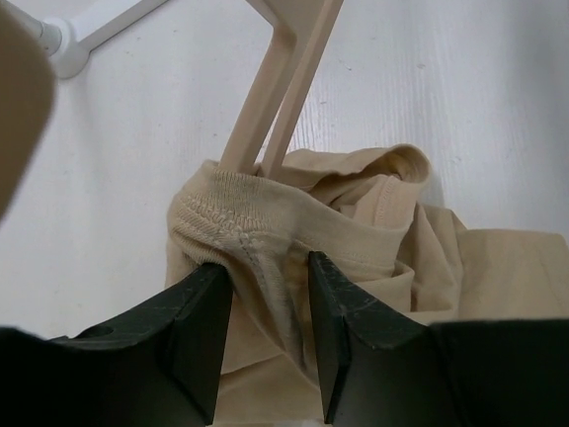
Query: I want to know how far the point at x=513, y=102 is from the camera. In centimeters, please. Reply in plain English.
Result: The estimated depth of the point at x=513, y=102 from the camera is 30.4 cm.
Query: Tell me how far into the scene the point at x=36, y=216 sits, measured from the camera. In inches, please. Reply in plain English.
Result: The point at x=36, y=216 is at a depth of 16.6 in.
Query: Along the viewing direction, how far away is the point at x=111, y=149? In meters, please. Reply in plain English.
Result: In camera coordinates, the point at x=111, y=149 has a depth of 0.405 m.
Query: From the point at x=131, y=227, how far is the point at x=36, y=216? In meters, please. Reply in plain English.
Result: The real-world distance between the point at x=131, y=227 and the point at x=36, y=216 is approximately 0.127 m.
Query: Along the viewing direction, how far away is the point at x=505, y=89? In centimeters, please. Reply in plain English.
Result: The camera is separated from the point at x=505, y=89 by 30.7 cm.
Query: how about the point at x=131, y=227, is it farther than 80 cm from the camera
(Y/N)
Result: N.
